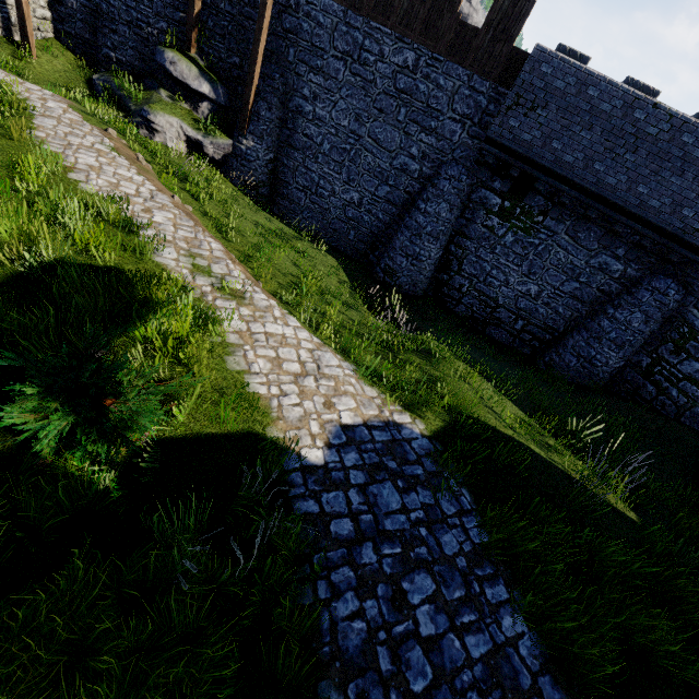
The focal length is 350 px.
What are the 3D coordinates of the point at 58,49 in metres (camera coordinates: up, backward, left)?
(12.20, -14.22, 11.84)

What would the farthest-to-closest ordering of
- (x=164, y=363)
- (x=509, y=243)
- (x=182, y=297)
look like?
(x=509, y=243) > (x=182, y=297) > (x=164, y=363)

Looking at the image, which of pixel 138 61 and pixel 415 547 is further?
pixel 138 61

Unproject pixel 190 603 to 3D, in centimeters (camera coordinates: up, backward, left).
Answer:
(-230, -317, 144)

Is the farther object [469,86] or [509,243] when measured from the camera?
[509,243]

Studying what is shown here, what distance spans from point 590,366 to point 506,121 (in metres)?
9.16

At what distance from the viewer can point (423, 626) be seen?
152 inches

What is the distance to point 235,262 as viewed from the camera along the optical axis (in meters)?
7.96

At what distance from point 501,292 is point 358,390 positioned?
10891 mm

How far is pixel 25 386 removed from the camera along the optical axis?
10.3 ft

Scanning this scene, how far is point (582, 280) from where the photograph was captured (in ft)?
43.9

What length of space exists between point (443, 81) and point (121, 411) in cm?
1431

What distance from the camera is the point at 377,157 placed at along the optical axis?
1416 centimetres

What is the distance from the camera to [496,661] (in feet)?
12.7

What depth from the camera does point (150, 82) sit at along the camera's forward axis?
14.2 metres

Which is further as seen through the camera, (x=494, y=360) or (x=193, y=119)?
(x=193, y=119)

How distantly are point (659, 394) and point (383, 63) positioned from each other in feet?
50.8

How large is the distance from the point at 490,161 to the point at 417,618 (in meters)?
13.6

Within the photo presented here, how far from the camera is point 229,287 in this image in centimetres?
688

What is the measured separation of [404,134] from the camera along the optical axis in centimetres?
1341

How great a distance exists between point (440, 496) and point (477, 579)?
43.4 inches

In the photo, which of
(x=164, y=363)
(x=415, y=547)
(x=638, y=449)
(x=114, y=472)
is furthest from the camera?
(x=638, y=449)

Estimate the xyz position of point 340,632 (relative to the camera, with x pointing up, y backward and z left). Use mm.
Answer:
(-2884, -3557, 94)
